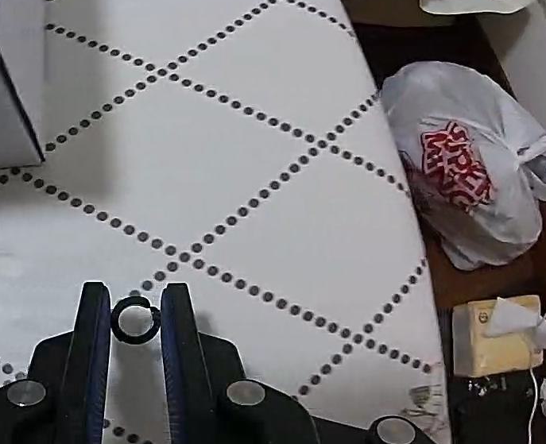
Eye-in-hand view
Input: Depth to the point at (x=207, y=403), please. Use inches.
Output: 3.1 inches
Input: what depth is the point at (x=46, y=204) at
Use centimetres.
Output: 14.2 centimetres
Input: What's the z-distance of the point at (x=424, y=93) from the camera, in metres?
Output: 0.616 metres
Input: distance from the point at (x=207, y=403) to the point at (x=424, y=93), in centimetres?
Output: 61.0 centimetres
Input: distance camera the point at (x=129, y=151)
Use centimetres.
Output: 15.4 centimetres
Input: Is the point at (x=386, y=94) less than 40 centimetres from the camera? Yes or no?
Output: no
